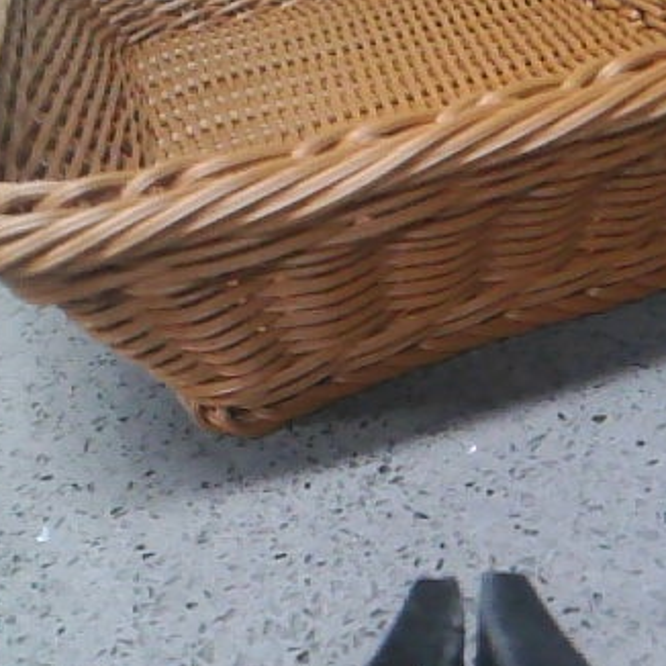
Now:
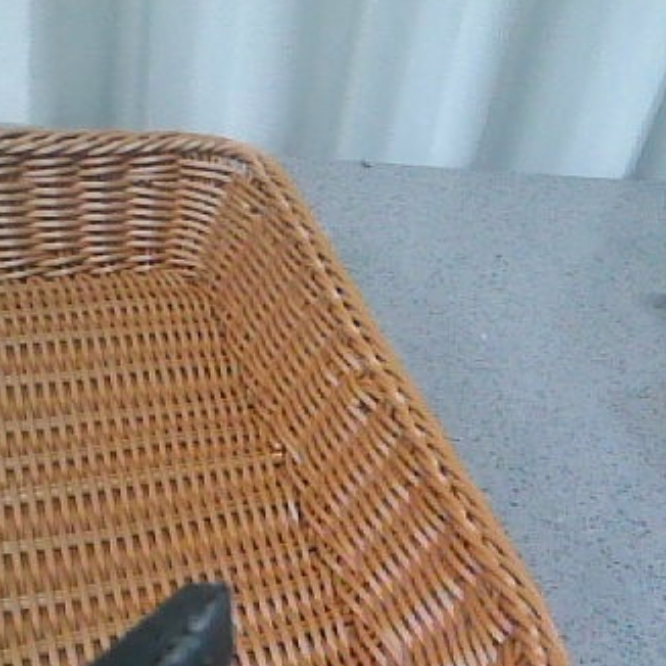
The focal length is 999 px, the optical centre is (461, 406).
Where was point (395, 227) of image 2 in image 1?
out of view
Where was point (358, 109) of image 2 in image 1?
out of view
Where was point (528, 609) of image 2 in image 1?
out of view
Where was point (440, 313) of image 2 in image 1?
out of view
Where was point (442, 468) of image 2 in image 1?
out of view
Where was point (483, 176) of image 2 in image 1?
out of view
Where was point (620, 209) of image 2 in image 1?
out of view
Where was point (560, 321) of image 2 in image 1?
out of view
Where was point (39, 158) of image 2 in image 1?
out of view
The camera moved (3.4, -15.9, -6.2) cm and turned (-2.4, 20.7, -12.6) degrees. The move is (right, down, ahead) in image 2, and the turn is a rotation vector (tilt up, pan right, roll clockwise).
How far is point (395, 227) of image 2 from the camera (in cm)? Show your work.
Match in image 1: out of view, so can't triangulate
Estimated depth ≈ 58.9 cm
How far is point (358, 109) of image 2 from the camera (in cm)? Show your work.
Match in image 1: out of view, so can't triangulate
Estimated depth ≈ 65.3 cm
